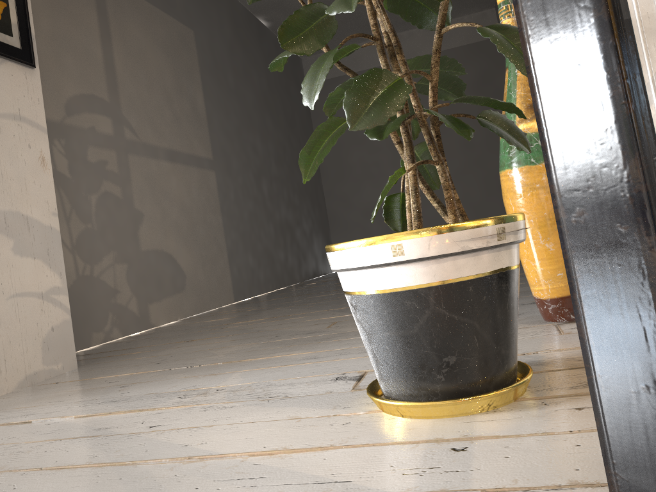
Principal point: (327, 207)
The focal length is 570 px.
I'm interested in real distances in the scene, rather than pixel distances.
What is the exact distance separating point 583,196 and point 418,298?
0.45 m

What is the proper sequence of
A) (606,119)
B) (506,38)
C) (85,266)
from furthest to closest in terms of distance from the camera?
1. (85,266)
2. (506,38)
3. (606,119)

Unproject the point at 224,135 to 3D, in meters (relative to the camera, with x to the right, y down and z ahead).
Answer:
(-0.90, -0.63, 4.94)

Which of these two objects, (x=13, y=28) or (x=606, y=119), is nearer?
(x=606, y=119)

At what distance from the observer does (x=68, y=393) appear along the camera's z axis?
1.66 metres

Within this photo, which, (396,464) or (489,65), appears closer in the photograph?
(396,464)

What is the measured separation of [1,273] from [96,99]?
164 centimetres

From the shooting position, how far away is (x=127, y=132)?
353 centimetres

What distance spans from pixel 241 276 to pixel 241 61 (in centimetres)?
223

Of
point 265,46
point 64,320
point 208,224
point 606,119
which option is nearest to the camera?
point 606,119

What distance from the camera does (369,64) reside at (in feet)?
25.1

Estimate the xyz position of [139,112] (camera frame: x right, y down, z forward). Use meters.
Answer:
(-1.23, -0.62, 3.71)

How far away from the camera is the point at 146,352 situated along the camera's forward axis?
231 centimetres

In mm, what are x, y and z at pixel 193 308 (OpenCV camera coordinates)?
(-931, 699, 3913)

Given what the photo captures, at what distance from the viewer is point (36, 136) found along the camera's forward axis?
217 cm

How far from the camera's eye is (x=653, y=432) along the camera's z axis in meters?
0.43

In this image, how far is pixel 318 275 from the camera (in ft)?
22.4

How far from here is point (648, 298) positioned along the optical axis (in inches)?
16.5

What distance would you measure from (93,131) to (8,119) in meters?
1.18

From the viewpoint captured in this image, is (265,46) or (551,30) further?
(265,46)

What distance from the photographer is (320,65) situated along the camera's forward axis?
988 millimetres

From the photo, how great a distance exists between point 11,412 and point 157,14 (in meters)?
3.36

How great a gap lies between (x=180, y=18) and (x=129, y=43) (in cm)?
91
